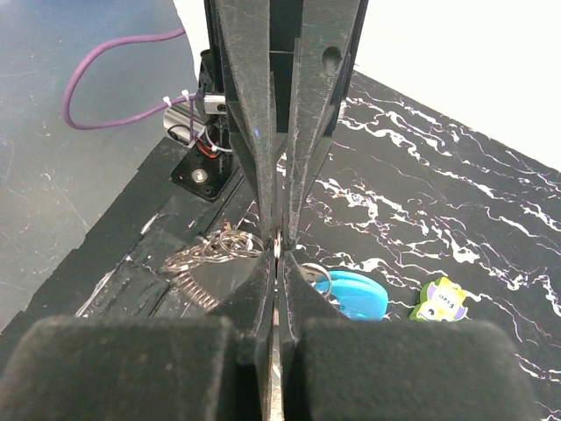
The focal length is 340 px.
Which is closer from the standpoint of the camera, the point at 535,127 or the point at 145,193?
the point at 145,193

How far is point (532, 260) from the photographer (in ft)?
1.605

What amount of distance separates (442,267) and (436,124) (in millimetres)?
251

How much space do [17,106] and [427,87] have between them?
0.644 metres

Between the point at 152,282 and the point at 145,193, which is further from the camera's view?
the point at 145,193

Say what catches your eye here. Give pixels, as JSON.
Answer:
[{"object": "keyring", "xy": [211, 253]}]

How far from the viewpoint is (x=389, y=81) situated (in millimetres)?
599

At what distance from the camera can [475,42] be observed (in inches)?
20.63

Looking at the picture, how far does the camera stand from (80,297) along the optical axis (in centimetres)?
37.9

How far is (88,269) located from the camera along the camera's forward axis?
392 mm

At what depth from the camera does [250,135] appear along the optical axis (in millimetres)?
142

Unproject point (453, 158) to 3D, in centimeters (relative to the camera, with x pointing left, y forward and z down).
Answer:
(-27.7, 54.7, -8.9)

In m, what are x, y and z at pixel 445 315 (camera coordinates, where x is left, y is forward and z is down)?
(-0.201, 0.415, 0.123)

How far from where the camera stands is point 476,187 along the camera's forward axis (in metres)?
0.530

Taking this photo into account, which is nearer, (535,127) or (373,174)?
(373,174)

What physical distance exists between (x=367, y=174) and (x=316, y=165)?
378 millimetres

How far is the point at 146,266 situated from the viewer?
1.337 ft

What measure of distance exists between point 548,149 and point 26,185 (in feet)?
2.638
